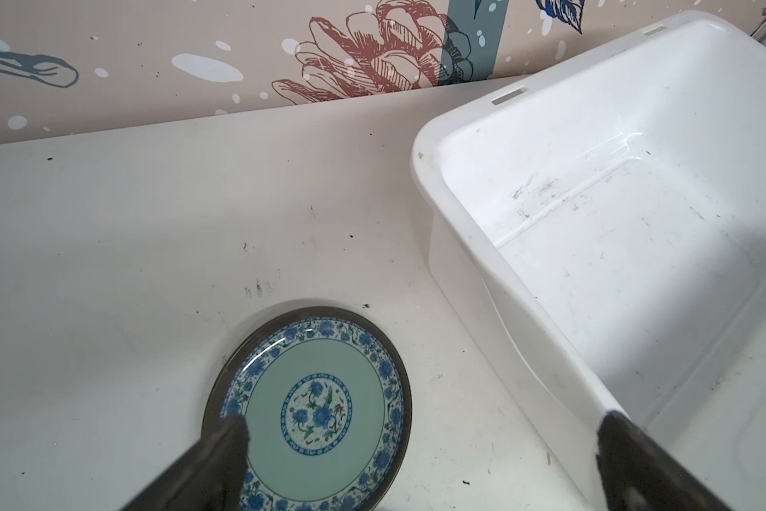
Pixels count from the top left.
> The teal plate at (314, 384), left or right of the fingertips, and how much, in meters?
0.084 metres left
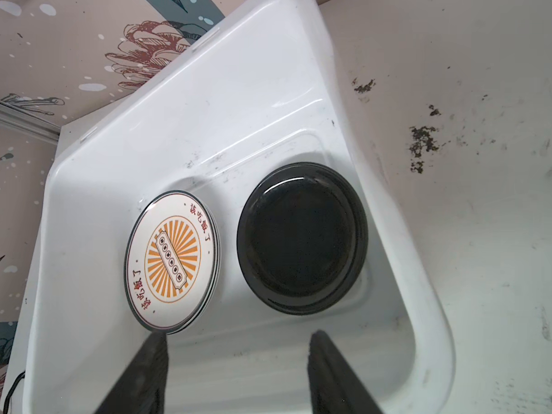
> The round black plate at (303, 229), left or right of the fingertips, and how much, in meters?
0.076 metres right
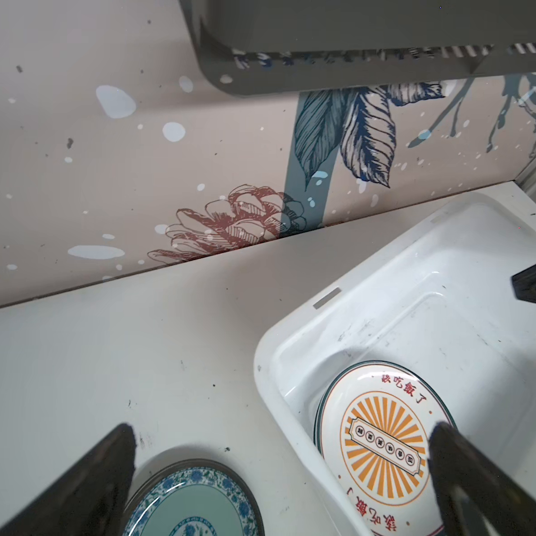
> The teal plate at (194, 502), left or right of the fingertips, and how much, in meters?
0.090 metres left
